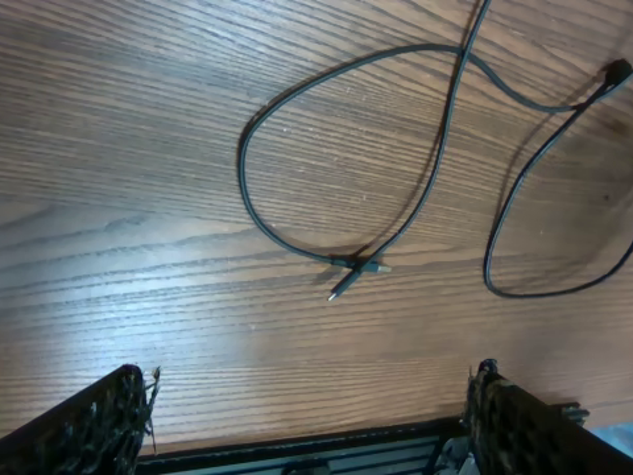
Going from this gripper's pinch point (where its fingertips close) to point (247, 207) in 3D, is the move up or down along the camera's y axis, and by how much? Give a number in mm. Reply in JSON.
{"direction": "up", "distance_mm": 53}

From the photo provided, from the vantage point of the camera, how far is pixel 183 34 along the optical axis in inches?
8.89

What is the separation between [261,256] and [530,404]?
0.237 m

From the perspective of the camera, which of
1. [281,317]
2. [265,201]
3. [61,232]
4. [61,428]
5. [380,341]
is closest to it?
[61,428]

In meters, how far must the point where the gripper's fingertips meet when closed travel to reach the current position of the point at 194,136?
0.193

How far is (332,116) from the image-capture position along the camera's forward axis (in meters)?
0.275

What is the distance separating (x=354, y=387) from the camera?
394mm

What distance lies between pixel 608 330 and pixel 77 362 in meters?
0.566

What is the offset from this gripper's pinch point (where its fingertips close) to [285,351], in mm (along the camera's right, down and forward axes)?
(-23, 58, 250)

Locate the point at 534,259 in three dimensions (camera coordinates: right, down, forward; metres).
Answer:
(0.209, 0.021, 0.409)

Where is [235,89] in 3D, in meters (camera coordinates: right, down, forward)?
(-0.047, -0.086, 0.247)

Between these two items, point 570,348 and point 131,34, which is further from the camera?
point 570,348

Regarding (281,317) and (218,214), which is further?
(281,317)

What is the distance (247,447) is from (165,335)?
0.481 feet

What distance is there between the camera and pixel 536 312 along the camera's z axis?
1.467 ft

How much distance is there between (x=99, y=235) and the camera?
25.4cm

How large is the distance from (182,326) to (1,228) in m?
0.124

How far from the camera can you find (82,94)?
220 millimetres

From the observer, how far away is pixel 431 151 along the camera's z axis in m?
0.314

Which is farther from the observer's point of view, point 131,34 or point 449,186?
point 449,186

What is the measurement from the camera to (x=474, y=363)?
0.447 metres

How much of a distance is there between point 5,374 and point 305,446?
24.7 centimetres

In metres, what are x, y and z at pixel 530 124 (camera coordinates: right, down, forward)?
(0.169, -0.089, 0.337)

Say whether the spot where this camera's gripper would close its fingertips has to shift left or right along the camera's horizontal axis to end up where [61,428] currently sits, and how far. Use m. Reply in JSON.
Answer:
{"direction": "left", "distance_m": 0.039}

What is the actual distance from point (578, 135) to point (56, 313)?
41.7 centimetres

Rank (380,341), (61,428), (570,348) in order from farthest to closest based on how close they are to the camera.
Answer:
(570,348), (380,341), (61,428)

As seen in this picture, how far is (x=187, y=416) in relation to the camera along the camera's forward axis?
1.105ft
